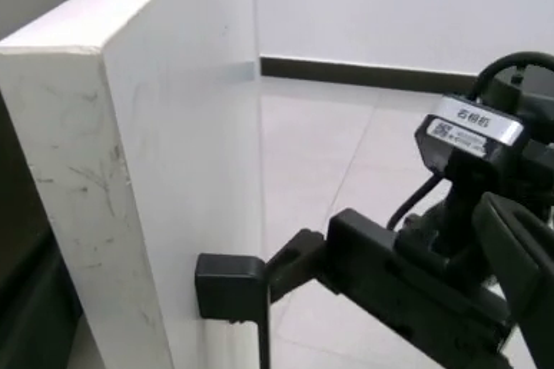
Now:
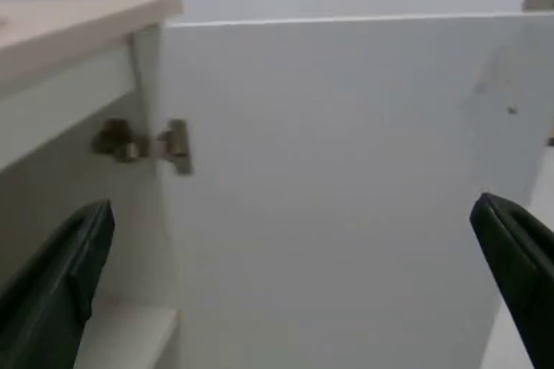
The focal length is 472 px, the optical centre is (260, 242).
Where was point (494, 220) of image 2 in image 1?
on the gripper
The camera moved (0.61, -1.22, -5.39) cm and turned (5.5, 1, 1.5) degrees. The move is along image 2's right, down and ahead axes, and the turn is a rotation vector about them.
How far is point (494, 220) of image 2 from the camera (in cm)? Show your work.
In image 1: it moves with the camera, so can't triangulate
Depth by eye: about 12.4 cm
